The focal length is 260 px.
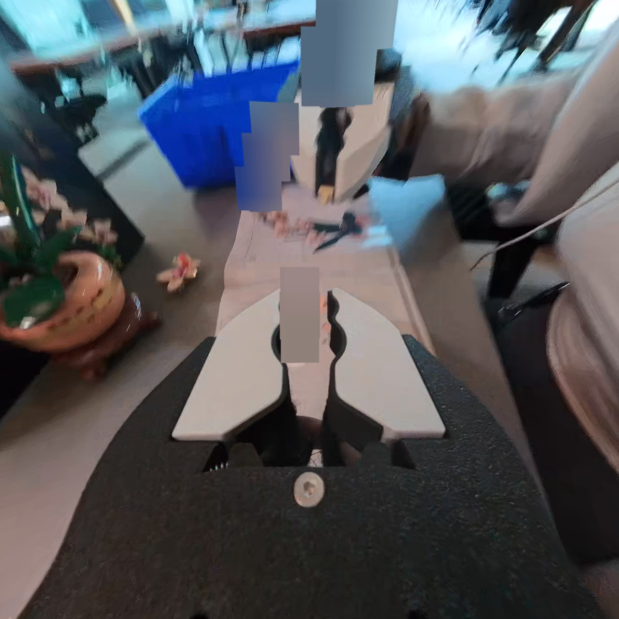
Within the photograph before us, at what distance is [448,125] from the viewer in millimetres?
247

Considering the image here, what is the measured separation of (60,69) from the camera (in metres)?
1.622

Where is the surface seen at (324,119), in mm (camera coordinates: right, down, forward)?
(9, -122, 167)

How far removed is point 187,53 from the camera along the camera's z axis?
3.061 meters

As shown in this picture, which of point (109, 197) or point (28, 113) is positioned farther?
point (109, 197)

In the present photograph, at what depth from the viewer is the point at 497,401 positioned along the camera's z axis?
17.0 cm

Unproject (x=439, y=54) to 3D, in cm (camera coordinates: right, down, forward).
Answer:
(164.1, -322.4, 328.5)

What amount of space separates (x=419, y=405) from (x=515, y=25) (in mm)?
3741

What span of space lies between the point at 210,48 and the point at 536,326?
5480 millimetres

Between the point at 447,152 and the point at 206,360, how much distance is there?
304 mm

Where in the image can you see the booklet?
(301, 260)

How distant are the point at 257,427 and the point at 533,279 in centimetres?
141.0

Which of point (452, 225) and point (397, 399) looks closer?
point (397, 399)

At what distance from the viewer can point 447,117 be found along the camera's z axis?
246 millimetres

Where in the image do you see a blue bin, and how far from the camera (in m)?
(207, 127), 0.331 m

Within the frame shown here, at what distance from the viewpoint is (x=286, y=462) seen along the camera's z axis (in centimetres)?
16.3

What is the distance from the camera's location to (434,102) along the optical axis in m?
0.245

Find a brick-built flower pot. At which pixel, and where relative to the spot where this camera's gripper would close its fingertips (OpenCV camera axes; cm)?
(77,301), offset (-16.0, 0.3, 3.5)

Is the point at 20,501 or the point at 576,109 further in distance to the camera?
the point at 576,109

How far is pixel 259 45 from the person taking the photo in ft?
4.815
